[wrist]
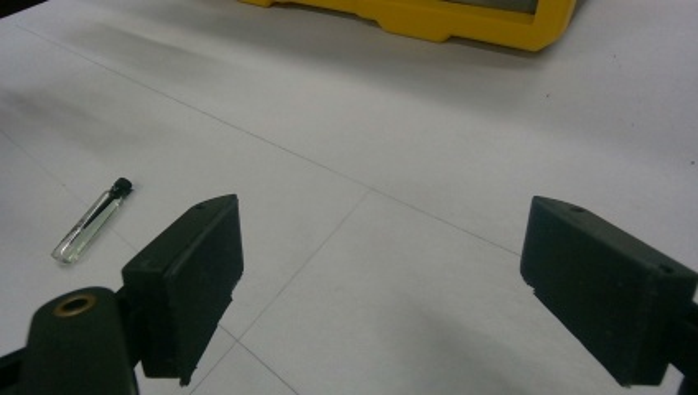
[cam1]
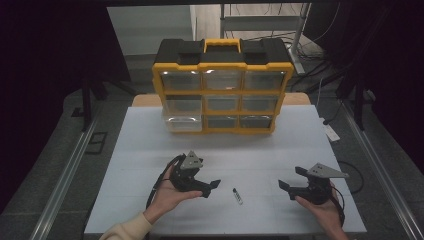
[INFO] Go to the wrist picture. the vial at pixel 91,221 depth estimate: 187 mm
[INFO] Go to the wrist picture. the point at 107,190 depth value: 209 mm
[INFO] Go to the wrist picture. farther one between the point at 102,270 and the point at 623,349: The point at 102,270
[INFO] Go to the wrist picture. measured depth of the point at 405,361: 129 mm
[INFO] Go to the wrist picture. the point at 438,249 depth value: 157 mm
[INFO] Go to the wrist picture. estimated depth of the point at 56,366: 50 mm
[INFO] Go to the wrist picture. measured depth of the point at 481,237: 158 mm
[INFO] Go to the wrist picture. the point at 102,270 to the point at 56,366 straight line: 145 mm
